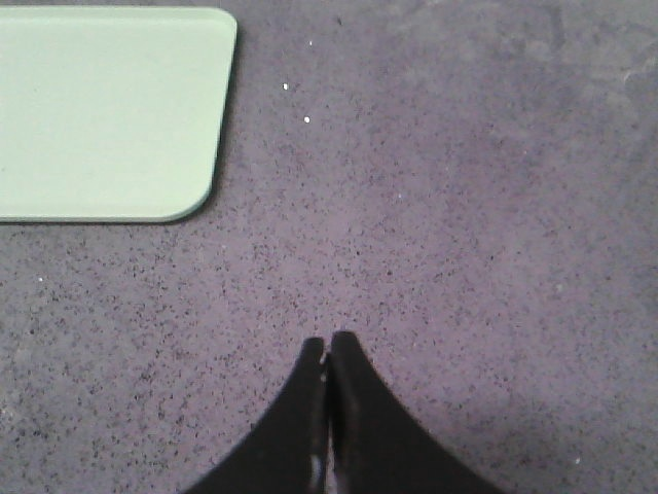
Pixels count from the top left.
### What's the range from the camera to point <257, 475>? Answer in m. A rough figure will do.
Around 0.06 metres.

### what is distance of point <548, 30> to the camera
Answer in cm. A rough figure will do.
Around 51 centimetres.

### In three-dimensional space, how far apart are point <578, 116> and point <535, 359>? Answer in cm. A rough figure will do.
Around 23 centimetres.

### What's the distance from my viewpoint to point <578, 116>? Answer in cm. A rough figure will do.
Around 44 centimetres.

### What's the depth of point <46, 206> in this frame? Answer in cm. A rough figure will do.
Around 38 centimetres.

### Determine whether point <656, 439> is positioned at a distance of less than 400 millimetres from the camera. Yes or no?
Yes.

